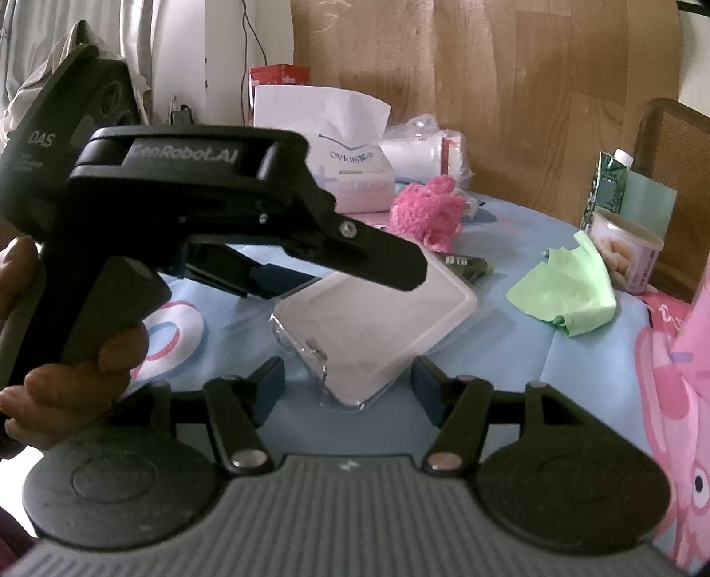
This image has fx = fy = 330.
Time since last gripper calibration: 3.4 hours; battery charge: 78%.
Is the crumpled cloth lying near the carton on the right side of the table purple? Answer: No, the crumpled cloth there is light green.
How far is the small round printed tub at column 630, row 249 to point column 402, row 435? Answer: 26.4 cm
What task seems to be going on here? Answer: Handling a clear plastic container with grippers
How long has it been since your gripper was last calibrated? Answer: It has been 3.4 hours since my gripper was last calibrated.
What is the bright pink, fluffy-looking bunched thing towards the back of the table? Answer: It looks like a mesh bath puff.
Where along the depth axis is point column 327, row 286, counting from the camera? Answer: 16.9 cm
